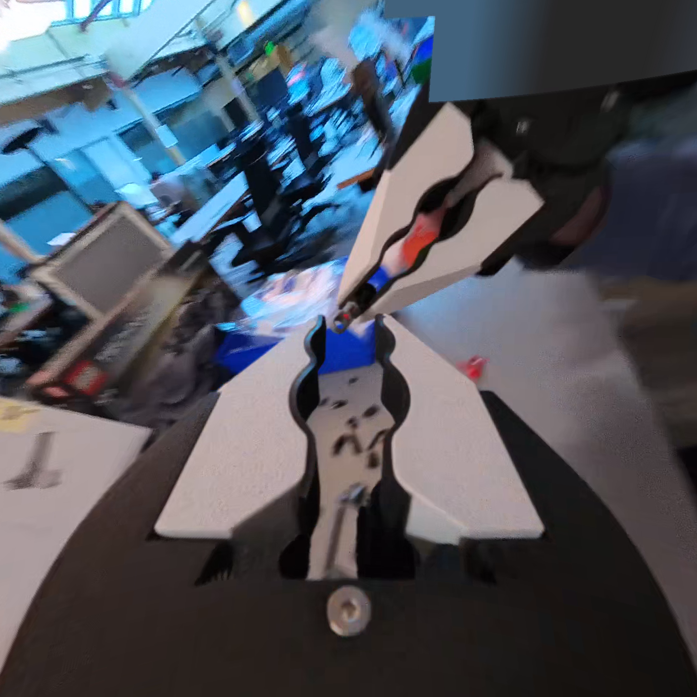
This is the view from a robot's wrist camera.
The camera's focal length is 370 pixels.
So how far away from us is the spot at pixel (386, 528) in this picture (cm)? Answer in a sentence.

In camera coordinates, the spot at pixel (386, 528) has a depth of 37.0cm.

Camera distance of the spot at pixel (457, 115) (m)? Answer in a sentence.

From the viewpoint of this photo, the spot at pixel (457, 115) is 0.167m away.

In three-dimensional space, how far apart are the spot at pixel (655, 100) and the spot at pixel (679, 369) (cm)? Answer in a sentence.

The actual distance between the spot at pixel (655, 100) and the spot at pixel (679, 369) is close to 203.8cm.

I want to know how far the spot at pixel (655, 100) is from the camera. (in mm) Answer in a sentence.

The camera is separated from the spot at pixel (655, 100) by 2182mm.

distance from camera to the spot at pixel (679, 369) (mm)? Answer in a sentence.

The camera is separated from the spot at pixel (679, 369) by 1102mm.

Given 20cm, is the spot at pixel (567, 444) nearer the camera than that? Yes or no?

No

